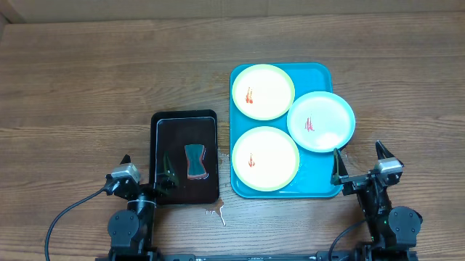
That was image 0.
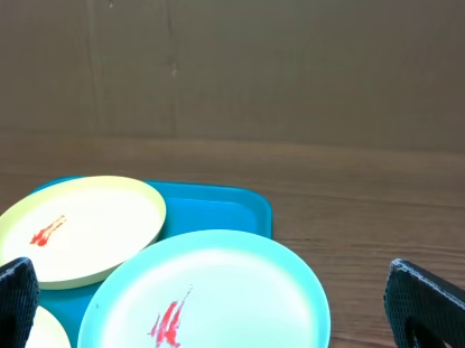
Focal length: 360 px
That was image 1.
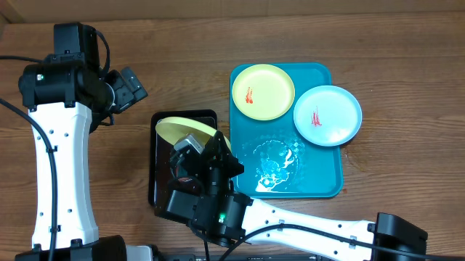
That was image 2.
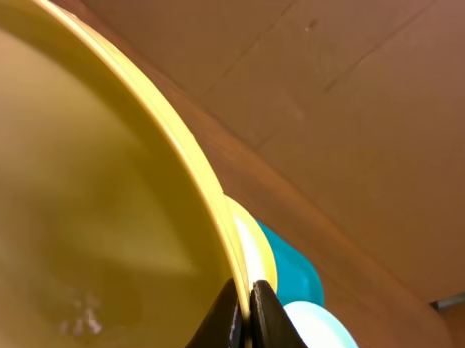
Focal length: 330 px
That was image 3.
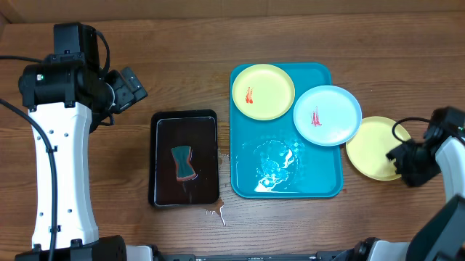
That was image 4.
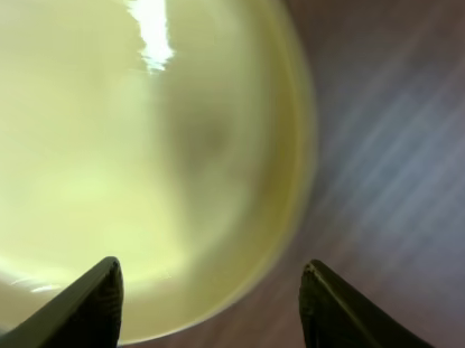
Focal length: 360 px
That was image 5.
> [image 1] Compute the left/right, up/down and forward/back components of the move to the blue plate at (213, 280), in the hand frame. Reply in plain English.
About 0.2 cm right, 17.8 cm down and 17.8 cm forward.
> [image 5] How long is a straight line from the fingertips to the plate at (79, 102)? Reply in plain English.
Distance is 7.9 cm.
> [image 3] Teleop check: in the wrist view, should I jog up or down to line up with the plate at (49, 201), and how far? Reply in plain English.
Roughly 1.7 cm up.
